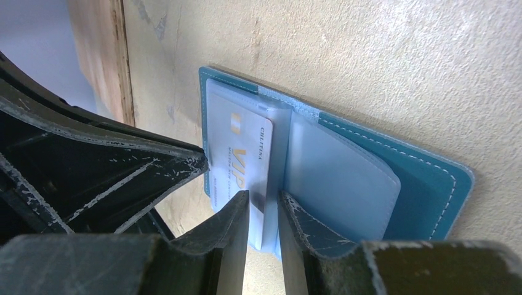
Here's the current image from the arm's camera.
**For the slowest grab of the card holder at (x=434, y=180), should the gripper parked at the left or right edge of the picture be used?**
left

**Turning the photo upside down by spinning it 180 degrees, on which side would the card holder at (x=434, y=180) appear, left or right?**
left

